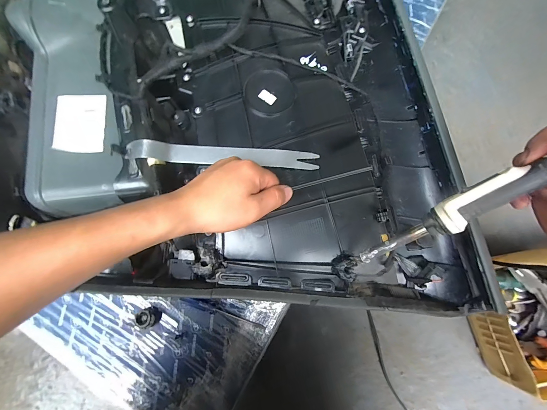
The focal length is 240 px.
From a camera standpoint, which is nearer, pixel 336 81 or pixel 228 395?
pixel 228 395

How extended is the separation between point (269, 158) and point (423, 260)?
0.239 meters

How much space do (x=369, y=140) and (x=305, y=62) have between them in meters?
0.143

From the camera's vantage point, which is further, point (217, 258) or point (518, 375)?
point (518, 375)

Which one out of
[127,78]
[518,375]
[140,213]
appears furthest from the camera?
[518,375]

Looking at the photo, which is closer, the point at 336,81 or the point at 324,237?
the point at 324,237

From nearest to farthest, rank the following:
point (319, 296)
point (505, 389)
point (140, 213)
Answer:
1. point (140, 213)
2. point (319, 296)
3. point (505, 389)

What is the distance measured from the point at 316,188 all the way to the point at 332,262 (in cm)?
9.4

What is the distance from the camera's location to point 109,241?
183 millimetres

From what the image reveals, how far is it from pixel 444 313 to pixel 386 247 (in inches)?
4.76

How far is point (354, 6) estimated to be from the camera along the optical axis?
37.0 centimetres

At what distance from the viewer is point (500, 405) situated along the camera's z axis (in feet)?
1.466

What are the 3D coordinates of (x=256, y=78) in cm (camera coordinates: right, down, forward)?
(-2.3, -16.8, 32.5)

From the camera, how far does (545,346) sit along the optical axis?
434 mm

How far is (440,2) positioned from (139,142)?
1.826 feet

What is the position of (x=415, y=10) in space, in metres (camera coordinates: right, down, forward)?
(0.255, -0.351, 0.441)

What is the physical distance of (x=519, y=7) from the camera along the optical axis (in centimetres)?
62.3

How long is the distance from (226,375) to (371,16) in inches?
21.90

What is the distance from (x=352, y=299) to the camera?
0.950ft

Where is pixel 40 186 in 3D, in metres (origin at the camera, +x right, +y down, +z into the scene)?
(-0.285, -0.023, 0.300)

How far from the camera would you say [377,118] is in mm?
351

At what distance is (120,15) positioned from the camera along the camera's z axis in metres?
0.320

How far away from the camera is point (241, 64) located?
0.331 meters
